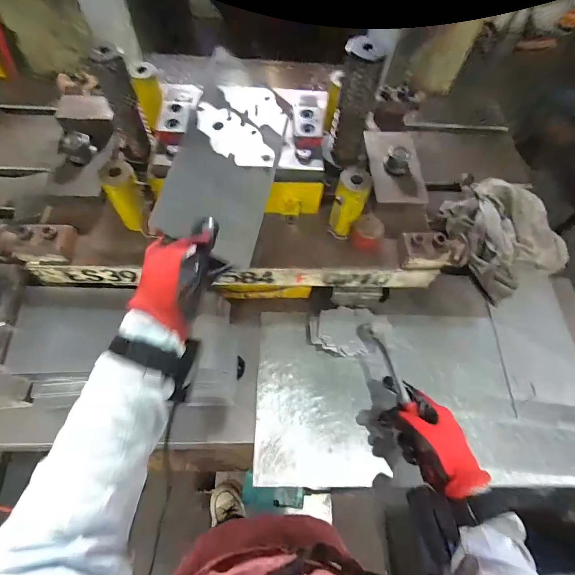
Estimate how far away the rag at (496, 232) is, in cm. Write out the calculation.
Edge pixels: (463, 177), (519, 283)
Real span ≈ 22.4 cm
Span in the image = sqrt((519 - 463)^2 + (283 - 177)^2) = 120 px
Focal length ≈ 360 px
Depth = focal length * real span / span in the image = 360 * 22.4 / 120 = 67.2 cm
